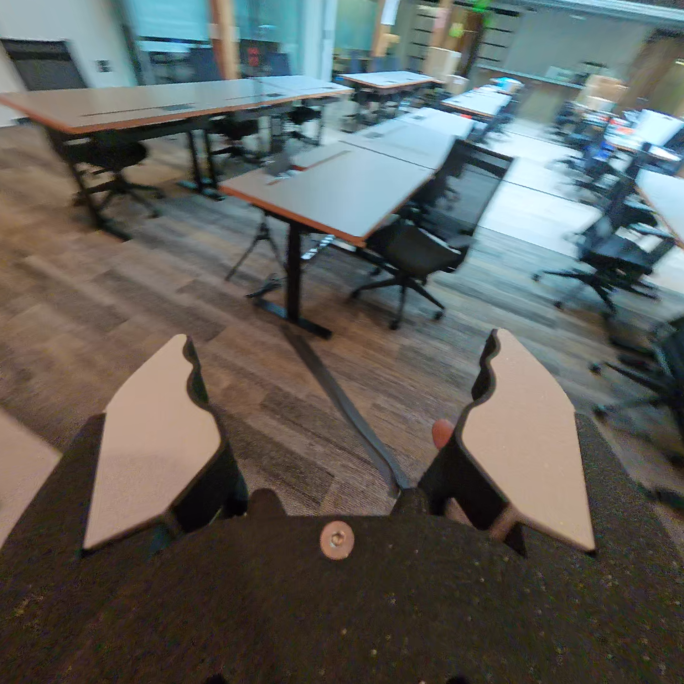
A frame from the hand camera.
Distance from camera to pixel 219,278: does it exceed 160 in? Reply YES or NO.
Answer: NO
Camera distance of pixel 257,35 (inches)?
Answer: Maybe 161.6 in.
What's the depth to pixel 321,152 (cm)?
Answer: Roughly 189.1 cm.
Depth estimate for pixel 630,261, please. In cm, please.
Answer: 206.7 cm from the camera.
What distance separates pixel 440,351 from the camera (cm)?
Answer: Looks like 187.9 cm.
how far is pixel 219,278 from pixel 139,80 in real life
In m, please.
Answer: Just about 4.435 m.
